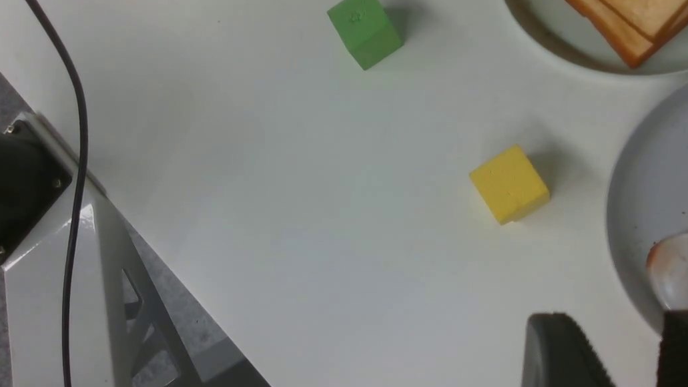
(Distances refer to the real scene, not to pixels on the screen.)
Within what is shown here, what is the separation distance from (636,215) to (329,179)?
0.674 ft

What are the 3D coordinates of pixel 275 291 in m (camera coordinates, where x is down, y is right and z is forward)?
(0.071, -0.050, 0.438)

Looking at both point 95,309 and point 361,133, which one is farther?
point 95,309

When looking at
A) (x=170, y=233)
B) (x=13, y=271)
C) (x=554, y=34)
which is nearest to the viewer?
(x=554, y=34)

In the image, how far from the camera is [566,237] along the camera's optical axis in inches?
14.69

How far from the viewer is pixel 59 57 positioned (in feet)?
1.831

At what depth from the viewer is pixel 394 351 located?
399mm

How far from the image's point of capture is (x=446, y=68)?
0.423 meters

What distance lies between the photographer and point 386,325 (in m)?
0.404

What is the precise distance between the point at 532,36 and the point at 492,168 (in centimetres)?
9.6

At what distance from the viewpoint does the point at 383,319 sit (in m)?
0.405

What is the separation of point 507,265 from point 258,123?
21.6 cm

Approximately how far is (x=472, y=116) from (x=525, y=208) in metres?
0.082

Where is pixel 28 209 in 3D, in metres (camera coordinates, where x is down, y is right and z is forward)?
(0.013, -0.258, 0.511)

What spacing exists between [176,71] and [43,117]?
0.455ft

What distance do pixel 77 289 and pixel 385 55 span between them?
1.032 ft

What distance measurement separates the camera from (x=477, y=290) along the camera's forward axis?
0.387m

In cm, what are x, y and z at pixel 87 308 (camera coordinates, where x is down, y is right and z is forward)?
(9.4, -20.9, 50.5)

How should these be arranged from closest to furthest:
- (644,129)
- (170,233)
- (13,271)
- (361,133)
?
(644,129)
(361,133)
(170,233)
(13,271)

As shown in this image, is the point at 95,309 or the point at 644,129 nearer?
the point at 644,129

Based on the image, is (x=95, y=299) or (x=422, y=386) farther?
(x=95, y=299)

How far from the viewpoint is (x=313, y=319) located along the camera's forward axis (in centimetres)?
42.4

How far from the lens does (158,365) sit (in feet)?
2.121
